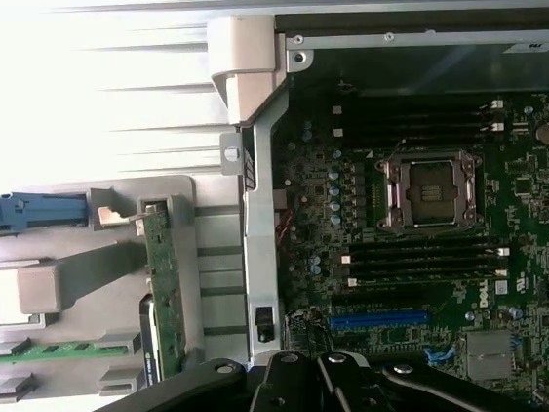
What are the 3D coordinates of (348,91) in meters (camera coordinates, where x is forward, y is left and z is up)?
(0.328, -0.064, 0.098)

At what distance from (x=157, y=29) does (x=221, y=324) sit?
29.4 cm

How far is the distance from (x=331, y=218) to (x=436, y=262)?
10.9 centimetres

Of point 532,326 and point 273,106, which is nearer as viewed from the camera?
point 273,106

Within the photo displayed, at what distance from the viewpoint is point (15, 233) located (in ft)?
1.20

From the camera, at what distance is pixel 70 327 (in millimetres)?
375

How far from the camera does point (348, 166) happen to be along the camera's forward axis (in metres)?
0.36

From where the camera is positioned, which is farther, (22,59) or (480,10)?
(22,59)

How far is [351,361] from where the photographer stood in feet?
0.35

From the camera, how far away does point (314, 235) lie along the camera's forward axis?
359 millimetres

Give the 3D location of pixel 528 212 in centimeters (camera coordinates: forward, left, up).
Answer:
(35.8, -24.4, -0.6)

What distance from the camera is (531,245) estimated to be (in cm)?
35.8

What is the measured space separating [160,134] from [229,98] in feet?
0.59

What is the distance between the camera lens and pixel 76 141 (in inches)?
14.93

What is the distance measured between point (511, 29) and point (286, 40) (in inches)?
4.97

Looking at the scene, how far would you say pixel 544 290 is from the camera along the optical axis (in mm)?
356

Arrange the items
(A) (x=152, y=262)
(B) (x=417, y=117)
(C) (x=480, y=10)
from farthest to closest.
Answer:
(B) (x=417, y=117) > (A) (x=152, y=262) > (C) (x=480, y=10)

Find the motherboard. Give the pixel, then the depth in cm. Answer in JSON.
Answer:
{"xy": [523, 220], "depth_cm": 35.9}
